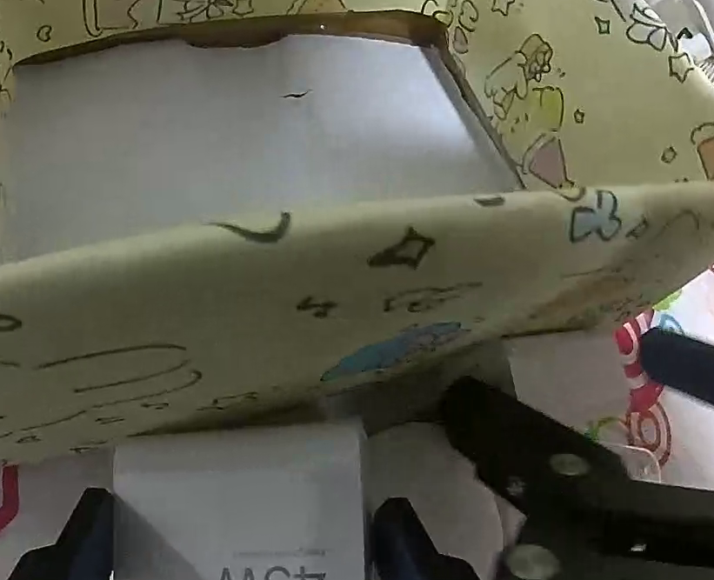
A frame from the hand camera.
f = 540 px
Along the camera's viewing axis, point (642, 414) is 19.1 cm out.
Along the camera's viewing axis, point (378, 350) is 9.9 cm out.
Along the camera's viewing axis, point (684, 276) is 12.5 cm out.
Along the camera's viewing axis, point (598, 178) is 15.8 cm out.
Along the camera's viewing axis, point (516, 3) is 16.8 cm out.
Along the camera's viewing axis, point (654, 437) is 18.9 cm out.
